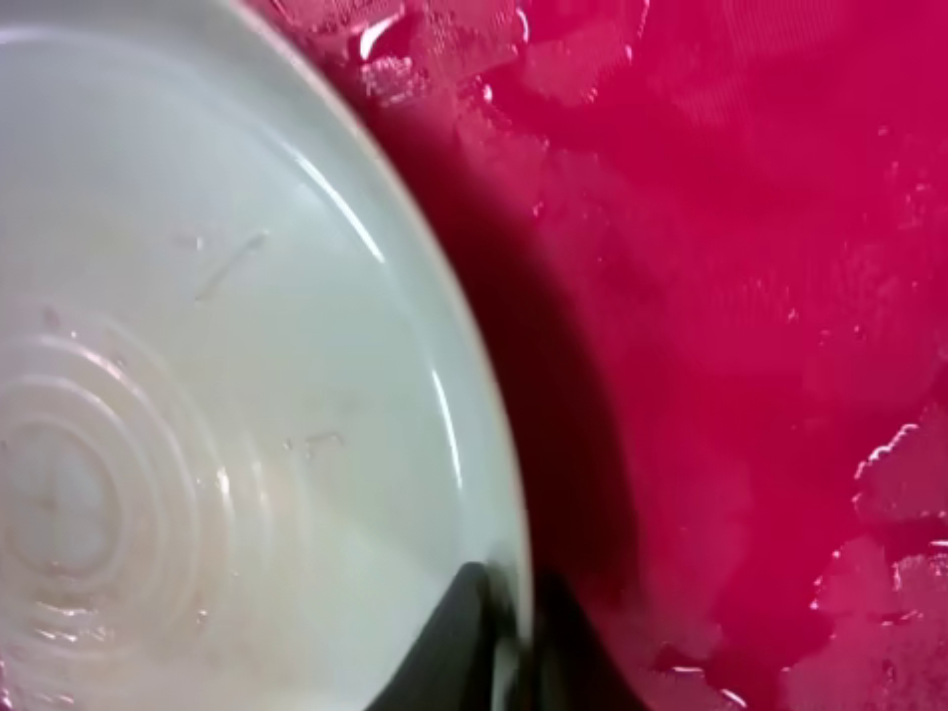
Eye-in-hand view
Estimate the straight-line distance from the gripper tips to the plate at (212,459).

About 5.6 centimeters from the plate at (212,459).

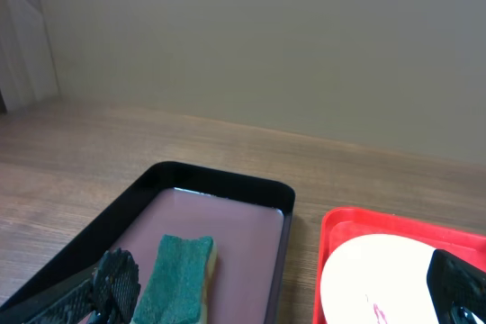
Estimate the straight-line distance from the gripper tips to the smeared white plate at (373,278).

About 25.0 centimeters from the smeared white plate at (373,278).

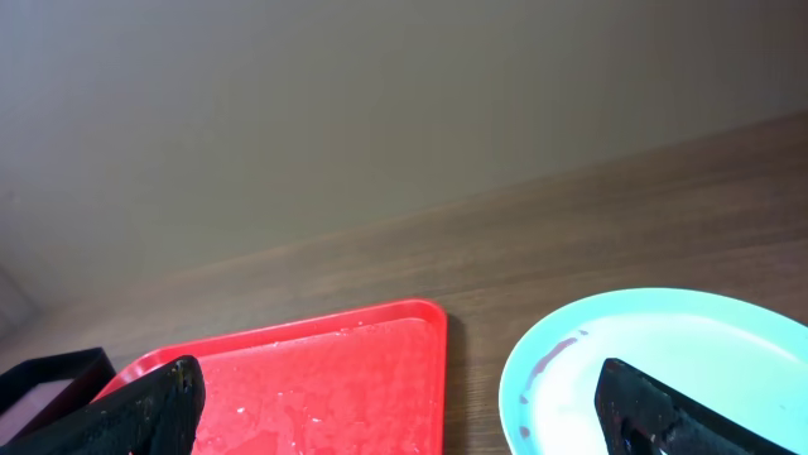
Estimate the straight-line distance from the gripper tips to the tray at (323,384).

About 30.3 centimeters from the tray at (323,384).

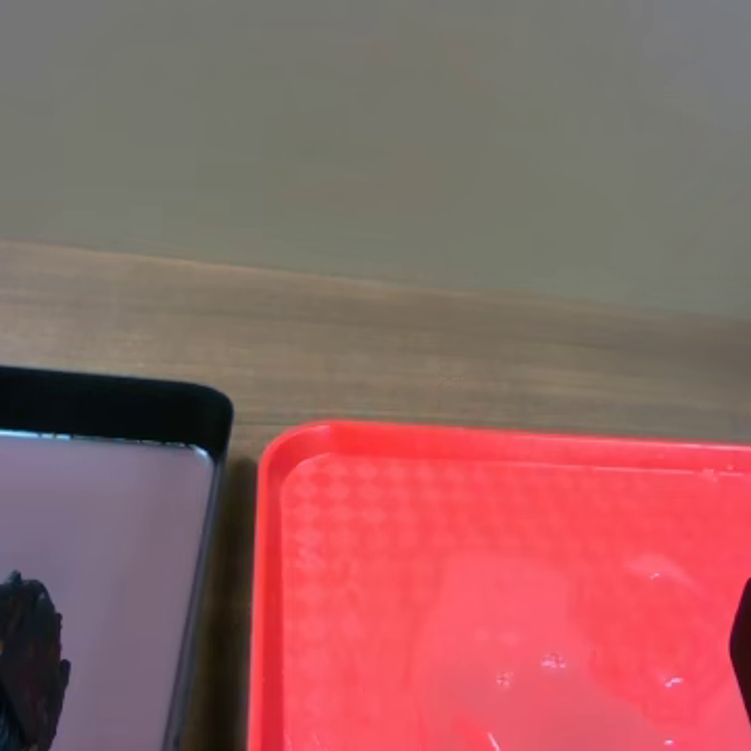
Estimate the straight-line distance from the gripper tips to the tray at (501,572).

About 25.1 centimeters from the tray at (501,572).

